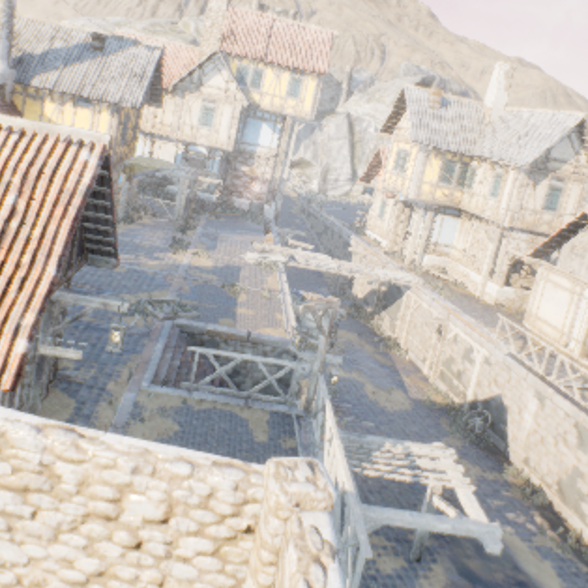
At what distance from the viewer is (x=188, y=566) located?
7.32 meters

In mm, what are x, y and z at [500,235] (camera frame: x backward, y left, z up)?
(-30068, -10512, 3119)

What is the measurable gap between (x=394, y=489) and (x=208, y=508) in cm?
1318

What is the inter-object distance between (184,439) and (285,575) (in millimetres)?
7244

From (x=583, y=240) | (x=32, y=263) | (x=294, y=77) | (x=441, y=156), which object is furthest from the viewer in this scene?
(x=294, y=77)

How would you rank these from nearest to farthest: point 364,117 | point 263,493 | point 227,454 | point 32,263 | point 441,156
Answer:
point 263,493, point 32,263, point 227,454, point 441,156, point 364,117

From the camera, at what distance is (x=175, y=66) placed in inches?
1477

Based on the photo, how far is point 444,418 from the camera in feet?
80.6

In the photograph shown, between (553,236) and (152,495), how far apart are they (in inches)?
877

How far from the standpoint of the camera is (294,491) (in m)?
6.66

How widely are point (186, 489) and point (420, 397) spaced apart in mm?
20059

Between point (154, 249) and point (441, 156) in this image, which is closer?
point (154, 249)

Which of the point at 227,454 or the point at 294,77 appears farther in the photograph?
the point at 294,77

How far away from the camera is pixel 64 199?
9127 millimetres

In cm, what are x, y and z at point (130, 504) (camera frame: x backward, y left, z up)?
(-722, 185, -232)

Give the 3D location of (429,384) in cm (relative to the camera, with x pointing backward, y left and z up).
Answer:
(-2748, -609, -387)

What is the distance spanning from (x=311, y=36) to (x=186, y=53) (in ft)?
27.5

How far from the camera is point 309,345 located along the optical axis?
28.9 m

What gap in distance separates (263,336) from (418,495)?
6.73 meters

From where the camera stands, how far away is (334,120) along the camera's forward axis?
74.1m

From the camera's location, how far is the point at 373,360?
28.8 m

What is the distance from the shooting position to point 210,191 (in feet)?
125

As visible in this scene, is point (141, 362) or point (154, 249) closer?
point (141, 362)
